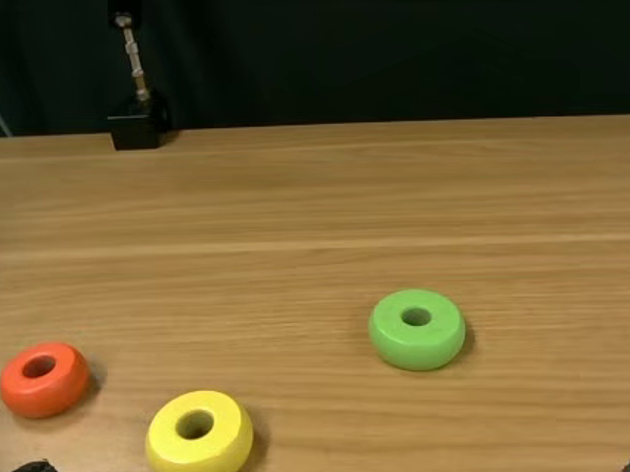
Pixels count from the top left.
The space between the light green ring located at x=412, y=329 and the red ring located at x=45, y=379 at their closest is 151 mm.
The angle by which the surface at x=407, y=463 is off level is 0°.
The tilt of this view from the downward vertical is 58°.
